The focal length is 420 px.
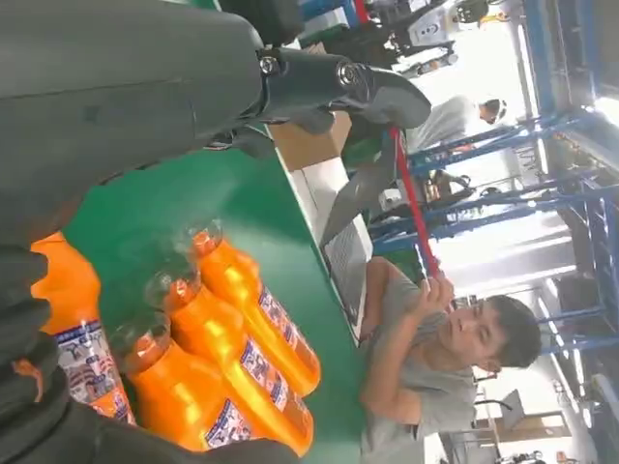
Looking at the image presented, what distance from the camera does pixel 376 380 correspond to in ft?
2.895

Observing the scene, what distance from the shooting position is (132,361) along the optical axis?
1.185 ft

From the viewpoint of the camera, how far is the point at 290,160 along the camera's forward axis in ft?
2.835

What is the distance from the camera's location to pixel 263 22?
81.3 cm

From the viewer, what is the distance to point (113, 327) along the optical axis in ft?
1.286

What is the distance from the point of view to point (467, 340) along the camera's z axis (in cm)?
86.0
